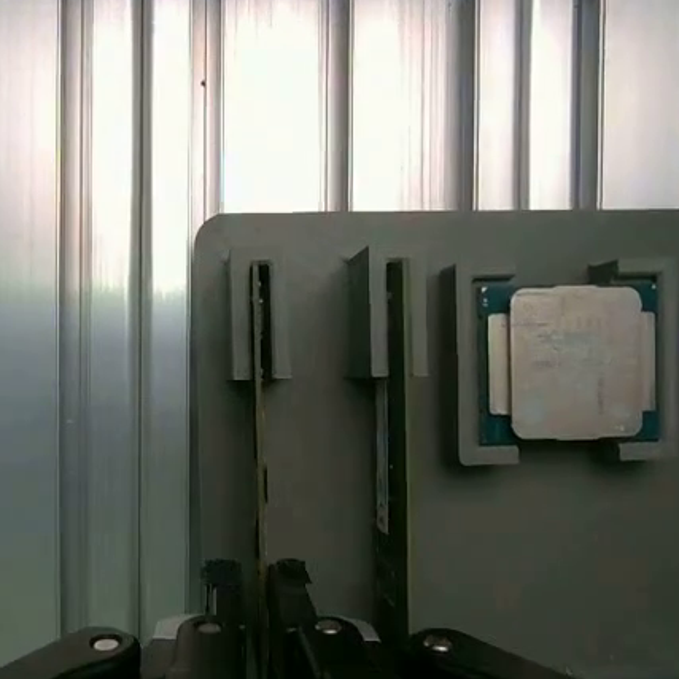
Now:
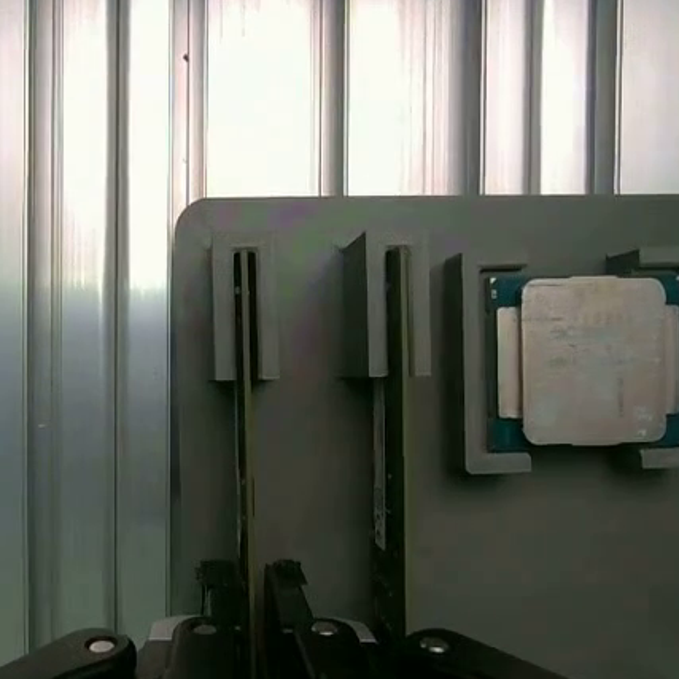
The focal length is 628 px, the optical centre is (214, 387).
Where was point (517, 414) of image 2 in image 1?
[506, 411]
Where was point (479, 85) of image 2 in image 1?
[473, 108]
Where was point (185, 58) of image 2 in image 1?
[202, 83]
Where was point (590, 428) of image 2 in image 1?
[573, 423]
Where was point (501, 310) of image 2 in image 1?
[492, 317]
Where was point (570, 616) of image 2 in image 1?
[555, 595]
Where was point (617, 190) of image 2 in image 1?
[600, 205]
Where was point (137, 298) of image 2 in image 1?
[159, 301]
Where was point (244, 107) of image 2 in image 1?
[257, 129]
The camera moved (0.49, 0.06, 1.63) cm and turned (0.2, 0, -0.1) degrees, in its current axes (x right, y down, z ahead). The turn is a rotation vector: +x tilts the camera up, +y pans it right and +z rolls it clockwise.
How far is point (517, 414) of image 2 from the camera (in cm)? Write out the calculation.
In image 1: (506, 411)
Lens distortion: small
Corrected for the turn = (506, 411) rotated by (-0.2, 0, 0.1) degrees = (506, 414)
Parallax in x = 506 − 517 = -11 px
Pixels from centre = 506 − 214 = 292 px
Depth = (focal length × move right − pixels from centre × move ahead) / parallax = (628 × 0.49 − 292 × 1.63) / (-11) = (307.72 − 475.96) / (-11) = -168.24 / (-11) = 15.3 cm
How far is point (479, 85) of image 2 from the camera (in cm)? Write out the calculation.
In image 1: (473, 108)
Lens distortion: small
Corrected for the turn = (473, 108) rotated by (-0.2, 0, 0.1) degrees = (473, 111)
Parallax in y = 111 − 85 = 26 px
Pixels from centre = 111 − 387 = -276 px
Depth = (focal length × move down − pixels from centre × move ahead) / parallax = (628 × 0.06 − (-276) × 1.63) / 26 = (37.68 − (-449.88)) / 26 = 487.56 / 26 = 18.8 cm
